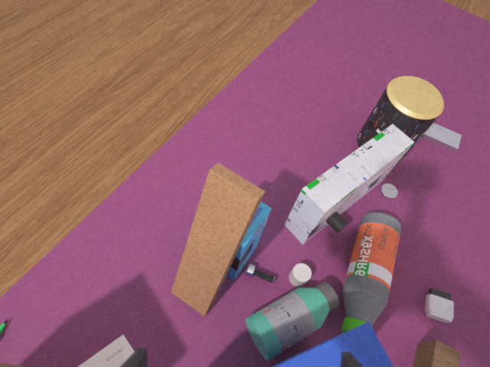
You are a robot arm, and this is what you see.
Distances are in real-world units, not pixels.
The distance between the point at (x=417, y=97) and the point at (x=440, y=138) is 14.4 cm.
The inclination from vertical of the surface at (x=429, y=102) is 90°.
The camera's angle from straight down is 32°.
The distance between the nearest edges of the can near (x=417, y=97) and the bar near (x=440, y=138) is 3.1 cm.
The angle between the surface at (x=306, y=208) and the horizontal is 90°.
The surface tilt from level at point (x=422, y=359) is 90°.
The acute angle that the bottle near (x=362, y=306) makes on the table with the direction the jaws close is 69°.
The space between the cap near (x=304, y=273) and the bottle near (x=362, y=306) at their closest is 3.8 cm.
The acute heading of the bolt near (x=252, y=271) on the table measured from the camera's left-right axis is 21°.
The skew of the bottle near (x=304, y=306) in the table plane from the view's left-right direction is 29°.
